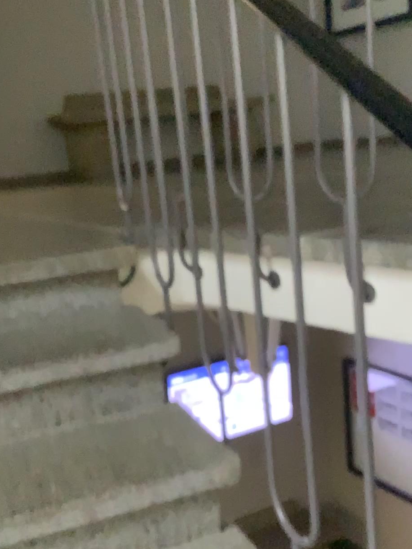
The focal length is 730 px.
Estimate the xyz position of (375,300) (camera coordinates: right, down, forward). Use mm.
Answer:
(327, 49, 1417)

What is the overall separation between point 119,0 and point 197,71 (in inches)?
18.7

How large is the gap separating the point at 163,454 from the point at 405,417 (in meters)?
0.60

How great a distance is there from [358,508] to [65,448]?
61 cm

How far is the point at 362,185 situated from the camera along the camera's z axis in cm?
216

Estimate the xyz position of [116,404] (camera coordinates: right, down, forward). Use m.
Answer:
(-0.19, 0.28, 1.54)

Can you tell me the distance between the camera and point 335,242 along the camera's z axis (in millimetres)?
1786

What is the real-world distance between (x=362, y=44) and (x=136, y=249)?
687mm

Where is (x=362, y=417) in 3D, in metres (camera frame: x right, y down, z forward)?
(0.20, 0.19, 0.95)

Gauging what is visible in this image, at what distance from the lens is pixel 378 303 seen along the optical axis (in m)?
1.41

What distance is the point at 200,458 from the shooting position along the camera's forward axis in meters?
1.35

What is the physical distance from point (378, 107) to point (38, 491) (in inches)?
33.4

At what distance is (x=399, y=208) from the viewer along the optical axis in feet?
7.04

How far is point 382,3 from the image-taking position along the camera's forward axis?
4.40 feet

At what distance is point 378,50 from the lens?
137cm

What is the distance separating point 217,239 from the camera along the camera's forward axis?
1.70 m

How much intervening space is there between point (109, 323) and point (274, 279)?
0.40m

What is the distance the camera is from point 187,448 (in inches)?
55.0
